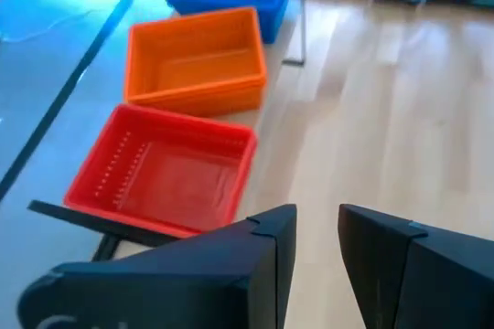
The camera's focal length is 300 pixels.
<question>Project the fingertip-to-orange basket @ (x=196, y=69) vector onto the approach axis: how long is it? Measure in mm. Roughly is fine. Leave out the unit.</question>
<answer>317</answer>
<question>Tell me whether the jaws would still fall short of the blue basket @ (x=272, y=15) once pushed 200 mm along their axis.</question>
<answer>Yes</answer>
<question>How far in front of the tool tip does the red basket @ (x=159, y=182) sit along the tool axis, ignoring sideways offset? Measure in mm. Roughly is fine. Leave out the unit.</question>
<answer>212</answer>
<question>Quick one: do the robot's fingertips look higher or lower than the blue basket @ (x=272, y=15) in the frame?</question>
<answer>Lower</answer>
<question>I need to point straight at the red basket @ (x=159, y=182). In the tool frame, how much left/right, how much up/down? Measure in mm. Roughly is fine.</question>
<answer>left 161, down 74</answer>
